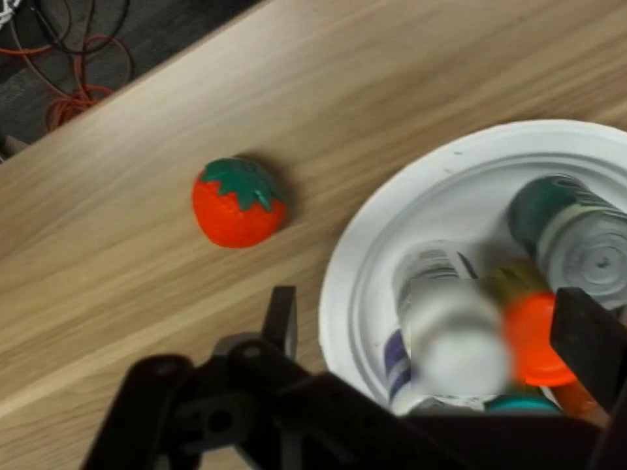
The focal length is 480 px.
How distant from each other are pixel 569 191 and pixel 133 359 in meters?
0.268

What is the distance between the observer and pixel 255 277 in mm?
281

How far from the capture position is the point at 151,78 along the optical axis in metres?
0.243

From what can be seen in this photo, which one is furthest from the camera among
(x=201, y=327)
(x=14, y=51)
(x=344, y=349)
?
(x=14, y=51)

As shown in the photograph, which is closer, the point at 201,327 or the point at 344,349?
the point at 344,349

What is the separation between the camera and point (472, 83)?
23.5 centimetres

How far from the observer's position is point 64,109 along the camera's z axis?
136.3cm

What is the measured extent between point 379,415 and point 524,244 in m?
0.177

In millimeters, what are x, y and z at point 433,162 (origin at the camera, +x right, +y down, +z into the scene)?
(58, -35, 228)

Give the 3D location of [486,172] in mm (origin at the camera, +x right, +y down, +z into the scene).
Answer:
(91, -33, 246)

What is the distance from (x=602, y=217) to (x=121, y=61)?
135.5 centimetres

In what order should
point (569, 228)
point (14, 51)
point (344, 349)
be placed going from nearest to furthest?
point (569, 228) < point (344, 349) < point (14, 51)

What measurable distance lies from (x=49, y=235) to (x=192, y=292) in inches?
3.33

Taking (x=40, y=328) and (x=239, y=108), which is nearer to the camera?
(x=239, y=108)

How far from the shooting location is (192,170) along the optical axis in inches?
10.23

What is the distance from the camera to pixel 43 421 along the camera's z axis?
33.0 centimetres

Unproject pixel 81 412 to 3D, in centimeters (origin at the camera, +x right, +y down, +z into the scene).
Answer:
(-15.4, 11.8, 32.5)

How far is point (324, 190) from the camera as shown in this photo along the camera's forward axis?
0.851ft

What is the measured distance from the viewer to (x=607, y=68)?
22.8 centimetres

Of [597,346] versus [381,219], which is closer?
[597,346]

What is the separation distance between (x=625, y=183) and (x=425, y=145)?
0.102m

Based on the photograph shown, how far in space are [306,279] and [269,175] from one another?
0.072m

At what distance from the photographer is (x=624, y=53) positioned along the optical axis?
0.738 feet
